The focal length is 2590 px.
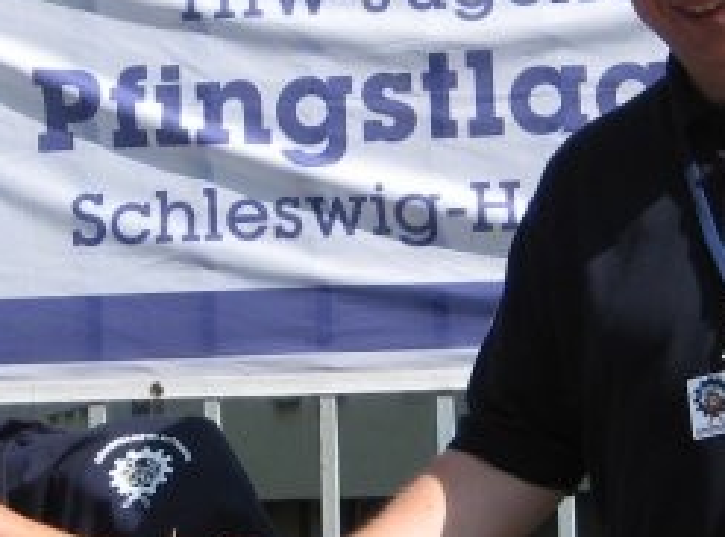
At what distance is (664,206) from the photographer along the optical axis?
10.1 ft

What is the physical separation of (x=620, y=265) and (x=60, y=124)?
2.30 meters

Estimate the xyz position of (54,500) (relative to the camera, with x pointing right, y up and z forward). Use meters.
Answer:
(-0.41, -0.31, 3.44)

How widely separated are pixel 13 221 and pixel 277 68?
610 mm

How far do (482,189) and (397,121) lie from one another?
212 millimetres

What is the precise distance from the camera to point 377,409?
9.43 meters

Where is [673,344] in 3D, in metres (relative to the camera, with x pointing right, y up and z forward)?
(0.36, -0.09, 2.98)

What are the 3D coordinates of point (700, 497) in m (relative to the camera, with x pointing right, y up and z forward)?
(0.38, -0.26, 2.93)

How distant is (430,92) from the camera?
5057 millimetres

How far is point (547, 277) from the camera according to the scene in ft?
10.6

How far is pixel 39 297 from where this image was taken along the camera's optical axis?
516 centimetres

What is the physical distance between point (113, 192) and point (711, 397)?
2.41 metres

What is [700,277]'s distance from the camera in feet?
9.85

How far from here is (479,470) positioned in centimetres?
337

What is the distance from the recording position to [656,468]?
2984mm

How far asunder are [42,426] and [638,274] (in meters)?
0.99

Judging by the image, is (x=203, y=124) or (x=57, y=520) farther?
(x=203, y=124)

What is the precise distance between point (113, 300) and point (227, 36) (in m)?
0.57

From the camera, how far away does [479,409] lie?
3374 millimetres

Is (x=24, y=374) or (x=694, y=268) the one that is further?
(x=24, y=374)
